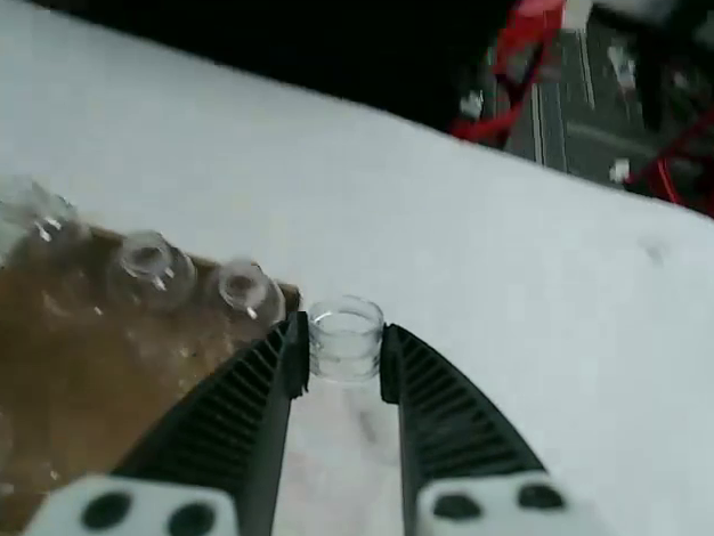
Find which of pixel 476,242 and pixel 576,438 lies farther from the camera.
1: pixel 576,438
2: pixel 476,242
-> 2
Find the distance between pixel 97,266 and the camera.
1: 106.2 centimetres
2: 31.8 centimetres
3: 58.2 centimetres
4: 194.0 centimetres
-> 2
Distance, pixel 170,271 to pixel 97,266?
1: 10.2 centimetres
2: 5.5 centimetres
-> 1
So how far away from us is pixel 362,261 in this picture?
1: 25.3 centimetres
2: 38.0 centimetres
-> 2
So is pixel 270,201 further from the camera than 56 centimetres, would you say?
1: No
2: Yes
-> 1
nearer the camera? pixel 447,489 or pixel 170,271
1: pixel 170,271
2: pixel 447,489
-> 2
